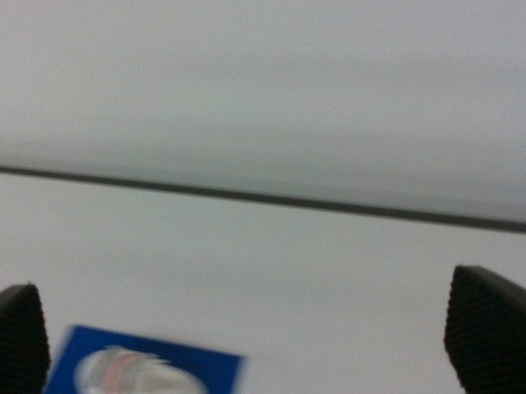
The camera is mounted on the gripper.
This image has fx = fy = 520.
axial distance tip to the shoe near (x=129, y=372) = 315 mm
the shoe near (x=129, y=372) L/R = left
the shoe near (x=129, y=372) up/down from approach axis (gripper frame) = 272 mm down
